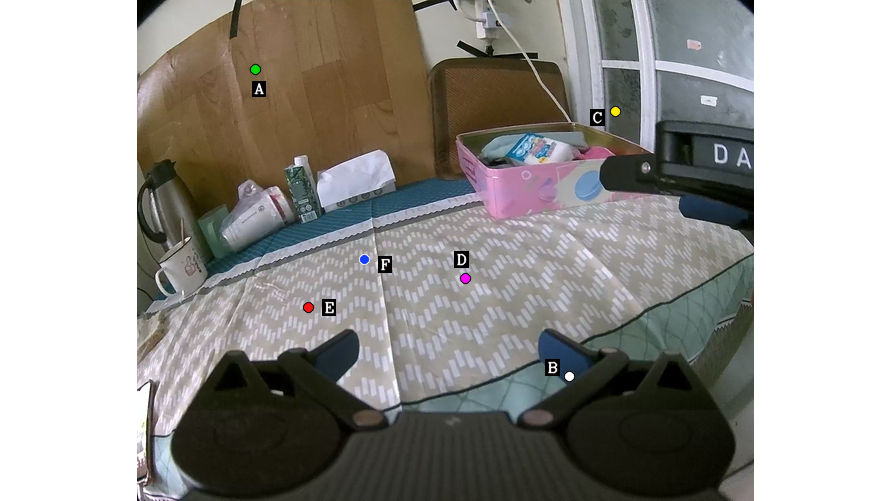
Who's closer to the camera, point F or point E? point E
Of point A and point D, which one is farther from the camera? point A
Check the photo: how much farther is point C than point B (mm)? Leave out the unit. 478
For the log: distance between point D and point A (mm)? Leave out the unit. 601
